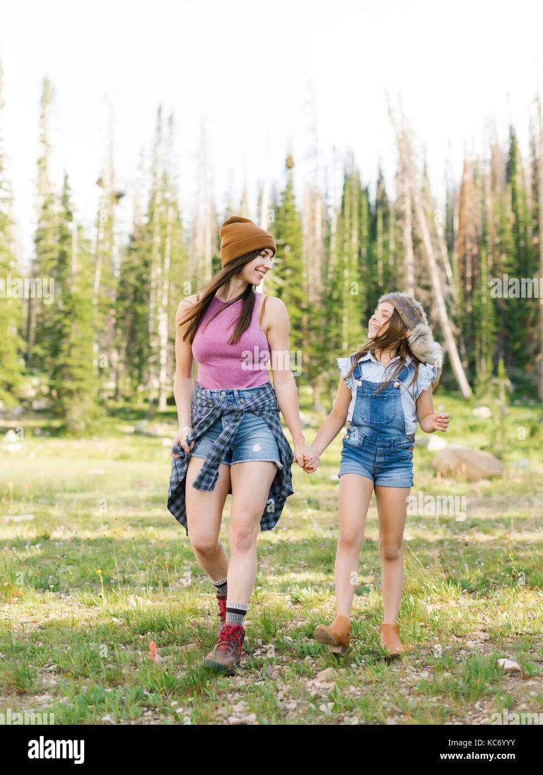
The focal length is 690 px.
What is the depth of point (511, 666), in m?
4.26
